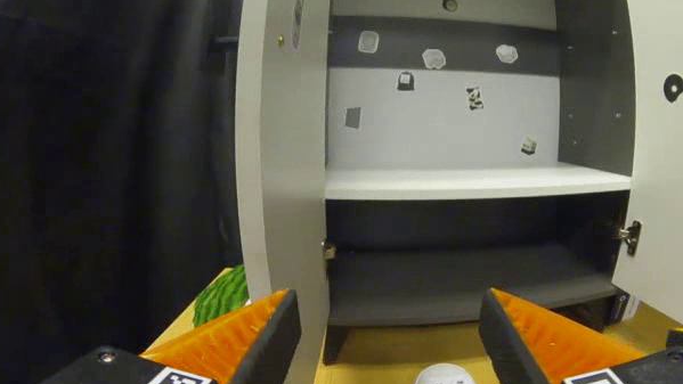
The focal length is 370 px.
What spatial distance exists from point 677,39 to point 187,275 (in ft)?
3.70

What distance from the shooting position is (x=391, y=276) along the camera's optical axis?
548 millimetres

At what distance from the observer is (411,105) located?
0.64m

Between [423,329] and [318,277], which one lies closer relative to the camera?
[318,277]

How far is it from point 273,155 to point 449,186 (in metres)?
0.29

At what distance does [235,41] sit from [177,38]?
0.17 meters

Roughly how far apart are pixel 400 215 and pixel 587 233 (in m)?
0.34

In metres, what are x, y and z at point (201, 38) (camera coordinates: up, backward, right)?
(0.454, -0.862, -0.400)

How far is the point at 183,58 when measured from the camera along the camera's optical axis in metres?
0.83

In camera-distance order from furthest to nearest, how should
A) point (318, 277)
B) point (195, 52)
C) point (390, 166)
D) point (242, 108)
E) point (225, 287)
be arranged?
point (195, 52) → point (390, 166) → point (225, 287) → point (318, 277) → point (242, 108)

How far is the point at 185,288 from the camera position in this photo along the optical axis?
0.88 metres

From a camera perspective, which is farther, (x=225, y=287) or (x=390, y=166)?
(x=390, y=166)

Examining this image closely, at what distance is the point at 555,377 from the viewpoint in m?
0.08

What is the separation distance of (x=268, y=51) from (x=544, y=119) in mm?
648

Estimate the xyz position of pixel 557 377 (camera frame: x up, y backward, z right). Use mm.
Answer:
(-64, -77, 56)

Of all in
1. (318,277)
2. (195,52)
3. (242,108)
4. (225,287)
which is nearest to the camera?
(242,108)

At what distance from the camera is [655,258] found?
339 mm

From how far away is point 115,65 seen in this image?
0.60 metres

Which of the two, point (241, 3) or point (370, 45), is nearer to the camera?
point (370, 45)

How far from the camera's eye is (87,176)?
0.56 m

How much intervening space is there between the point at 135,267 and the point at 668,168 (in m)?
0.99

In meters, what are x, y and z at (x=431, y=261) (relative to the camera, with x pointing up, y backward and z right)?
(-0.138, -0.599, 0.149)

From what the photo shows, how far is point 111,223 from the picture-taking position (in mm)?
643
